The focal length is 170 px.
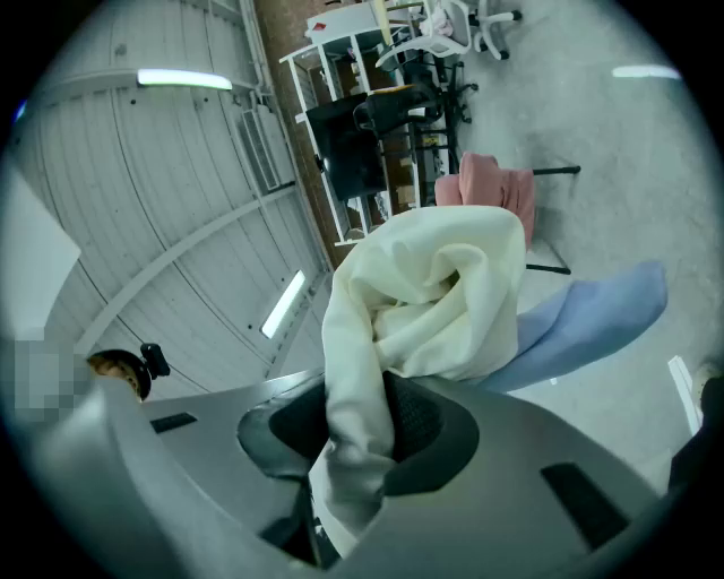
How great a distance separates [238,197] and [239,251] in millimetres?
779

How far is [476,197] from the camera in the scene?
0.549 m

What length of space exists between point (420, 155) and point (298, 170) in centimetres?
213.4

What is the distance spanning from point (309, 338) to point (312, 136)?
3645mm

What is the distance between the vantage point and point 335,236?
142.25 inches

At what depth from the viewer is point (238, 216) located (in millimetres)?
1791

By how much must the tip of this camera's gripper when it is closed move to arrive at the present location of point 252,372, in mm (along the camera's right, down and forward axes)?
(-1553, 1172, 1923)

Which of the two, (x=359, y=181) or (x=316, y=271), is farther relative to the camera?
(x=316, y=271)

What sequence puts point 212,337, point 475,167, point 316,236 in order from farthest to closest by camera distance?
point 316,236 > point 212,337 > point 475,167

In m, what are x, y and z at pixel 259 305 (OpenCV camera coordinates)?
(-1.527, 0.288, 2.297)

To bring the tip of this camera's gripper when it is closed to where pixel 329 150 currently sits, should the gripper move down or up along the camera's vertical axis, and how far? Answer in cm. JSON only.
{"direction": "up", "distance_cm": 174.7}

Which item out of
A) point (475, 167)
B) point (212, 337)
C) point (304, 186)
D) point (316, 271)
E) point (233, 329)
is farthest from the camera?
point (316, 271)

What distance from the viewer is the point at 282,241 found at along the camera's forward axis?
9.436ft

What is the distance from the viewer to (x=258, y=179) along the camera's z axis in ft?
7.152

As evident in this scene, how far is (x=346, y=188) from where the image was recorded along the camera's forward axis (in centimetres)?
218.4

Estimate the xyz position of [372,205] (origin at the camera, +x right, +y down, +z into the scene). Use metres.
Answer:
(0.188, -1.527, 3.020)

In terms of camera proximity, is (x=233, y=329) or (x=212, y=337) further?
(x=233, y=329)

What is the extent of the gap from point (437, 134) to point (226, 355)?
3.945 metres

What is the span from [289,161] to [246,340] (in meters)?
3.027

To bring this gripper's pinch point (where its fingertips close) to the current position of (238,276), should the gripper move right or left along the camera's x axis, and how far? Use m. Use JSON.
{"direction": "left", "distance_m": 1.641}

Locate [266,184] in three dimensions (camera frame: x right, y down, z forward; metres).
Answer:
(-1.477, -1.562, 2.189)

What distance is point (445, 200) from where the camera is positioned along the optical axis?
3.303ft

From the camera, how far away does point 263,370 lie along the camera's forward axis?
2219 mm

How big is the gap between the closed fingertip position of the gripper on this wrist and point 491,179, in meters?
0.820

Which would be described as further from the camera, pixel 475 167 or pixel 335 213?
pixel 335 213

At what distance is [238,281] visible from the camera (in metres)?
1.962

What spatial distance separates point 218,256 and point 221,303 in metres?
0.574
